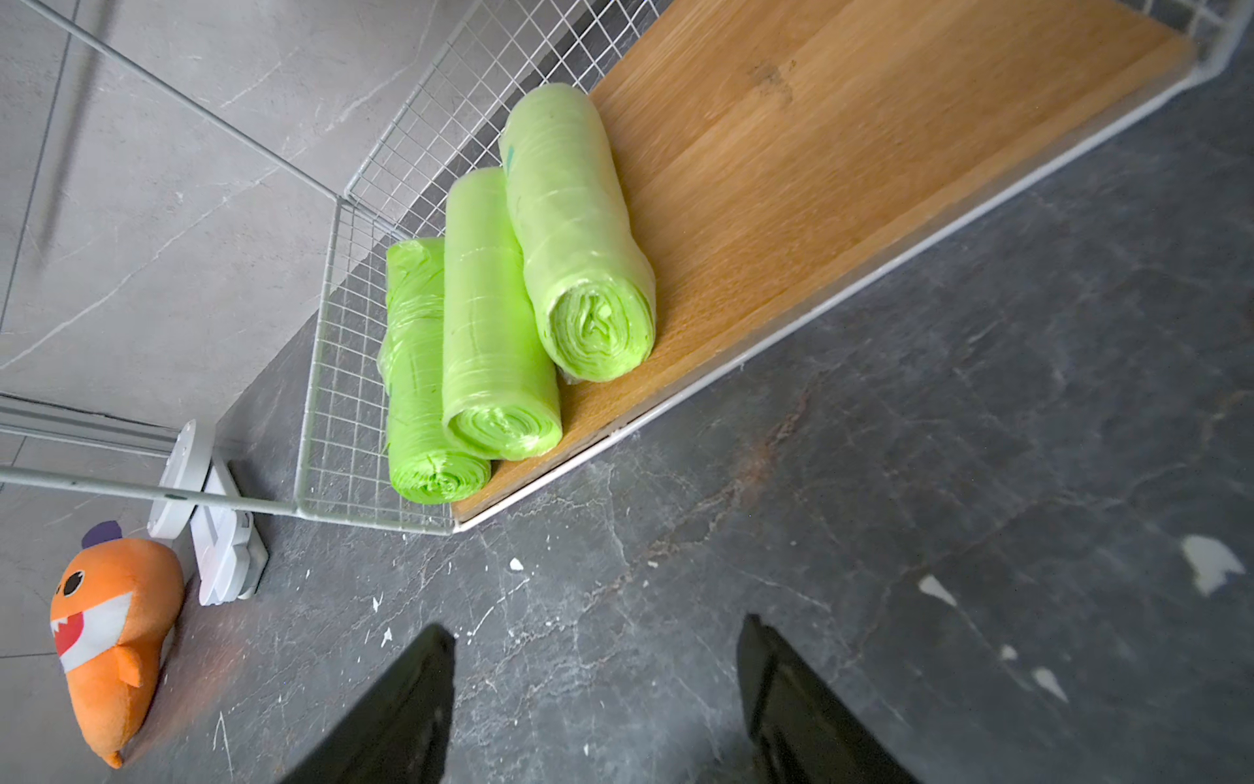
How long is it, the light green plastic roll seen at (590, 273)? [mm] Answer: 129
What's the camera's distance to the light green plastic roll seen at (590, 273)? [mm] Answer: 144
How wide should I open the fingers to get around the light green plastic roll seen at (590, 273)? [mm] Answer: 41
